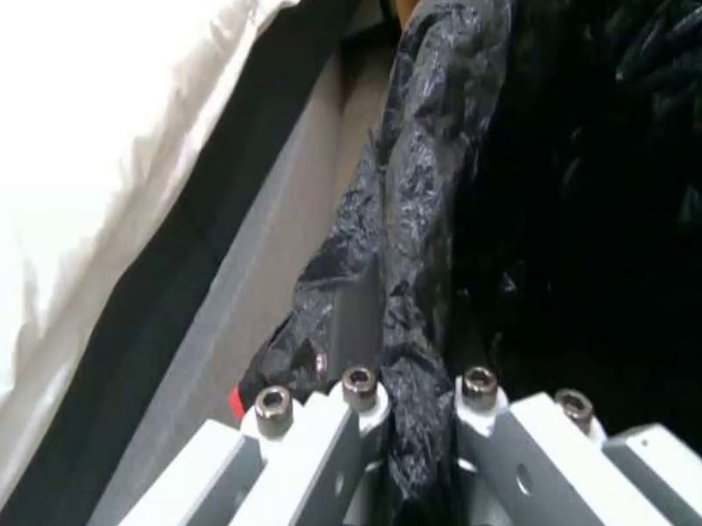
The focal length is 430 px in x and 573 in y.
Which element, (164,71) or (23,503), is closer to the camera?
(23,503)

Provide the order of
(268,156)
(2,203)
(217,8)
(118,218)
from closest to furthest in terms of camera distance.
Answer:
1. (2,203)
2. (118,218)
3. (217,8)
4. (268,156)

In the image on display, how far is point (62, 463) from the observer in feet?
1.098

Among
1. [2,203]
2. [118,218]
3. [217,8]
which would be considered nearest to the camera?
[2,203]

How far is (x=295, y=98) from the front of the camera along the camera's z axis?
0.688 metres

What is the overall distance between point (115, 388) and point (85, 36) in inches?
8.75

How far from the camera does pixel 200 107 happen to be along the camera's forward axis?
1.441 feet

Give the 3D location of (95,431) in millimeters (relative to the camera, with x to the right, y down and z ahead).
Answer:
(-220, 109, 361)

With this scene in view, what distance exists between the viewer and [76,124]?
0.320 metres

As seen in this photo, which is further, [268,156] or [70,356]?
[268,156]

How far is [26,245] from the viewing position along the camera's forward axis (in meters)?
0.282

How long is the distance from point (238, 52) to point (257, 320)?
9.50 inches

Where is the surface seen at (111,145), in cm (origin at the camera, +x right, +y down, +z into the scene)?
(-19.1, -7.0, 34.2)

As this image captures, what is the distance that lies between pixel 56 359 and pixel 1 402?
0.047 metres

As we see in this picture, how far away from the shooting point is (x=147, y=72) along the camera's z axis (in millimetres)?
378

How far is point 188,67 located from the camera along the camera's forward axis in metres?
0.422

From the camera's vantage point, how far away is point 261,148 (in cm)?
60.0

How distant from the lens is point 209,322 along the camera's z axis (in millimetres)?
475

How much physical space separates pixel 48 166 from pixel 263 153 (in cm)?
32.4

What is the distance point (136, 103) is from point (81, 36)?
5.1 centimetres

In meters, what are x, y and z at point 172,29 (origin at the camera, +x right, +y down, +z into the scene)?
(-0.171, -0.167, 0.410)

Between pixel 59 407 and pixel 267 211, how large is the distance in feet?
1.031

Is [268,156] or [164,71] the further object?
[268,156]
